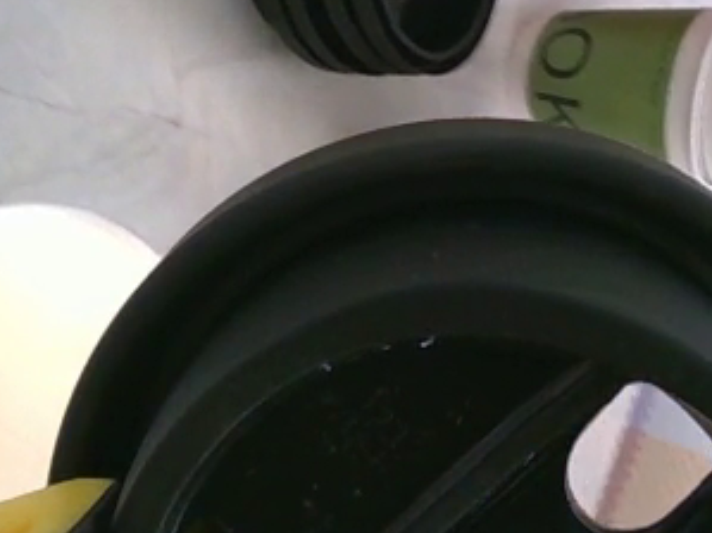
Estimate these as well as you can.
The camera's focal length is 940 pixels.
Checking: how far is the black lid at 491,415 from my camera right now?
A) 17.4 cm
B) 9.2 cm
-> B
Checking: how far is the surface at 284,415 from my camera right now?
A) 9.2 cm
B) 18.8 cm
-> A
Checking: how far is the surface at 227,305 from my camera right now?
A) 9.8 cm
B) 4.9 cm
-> A
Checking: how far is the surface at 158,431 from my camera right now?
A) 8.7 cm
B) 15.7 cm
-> A
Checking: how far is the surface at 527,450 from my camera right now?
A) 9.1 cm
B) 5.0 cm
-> A
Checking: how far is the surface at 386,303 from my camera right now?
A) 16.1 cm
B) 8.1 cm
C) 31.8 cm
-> B
